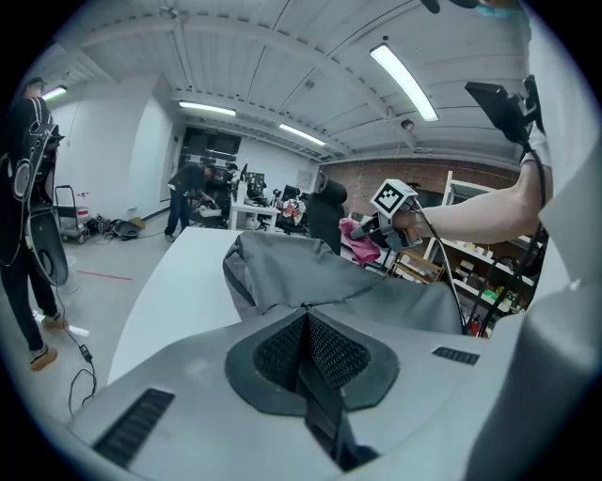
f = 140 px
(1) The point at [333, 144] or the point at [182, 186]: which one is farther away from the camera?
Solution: the point at [333, 144]
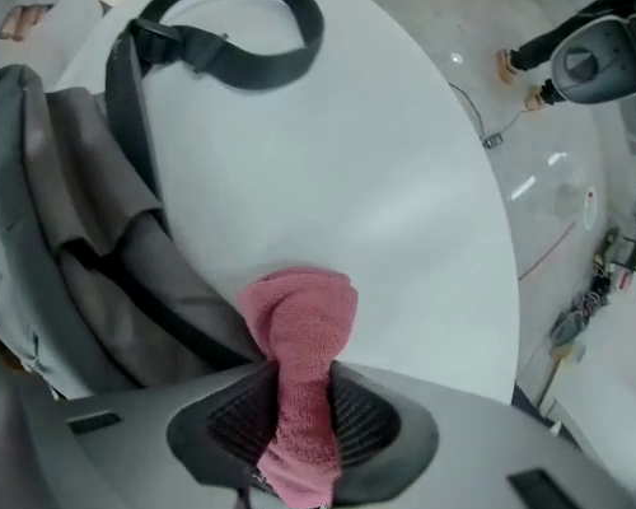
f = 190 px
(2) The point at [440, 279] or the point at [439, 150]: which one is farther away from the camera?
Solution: the point at [440, 279]
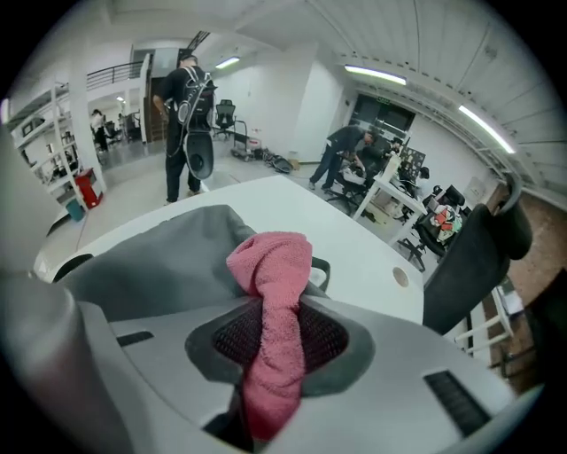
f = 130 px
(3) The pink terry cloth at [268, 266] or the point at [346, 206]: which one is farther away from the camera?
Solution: the point at [346, 206]
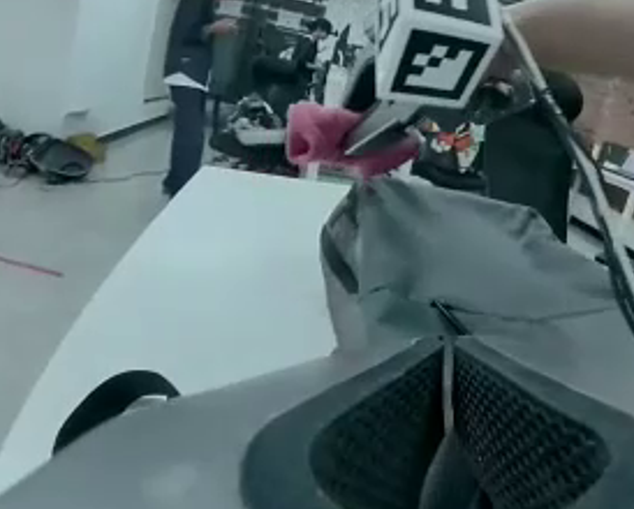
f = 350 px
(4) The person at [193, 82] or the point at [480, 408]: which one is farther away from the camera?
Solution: the person at [193, 82]
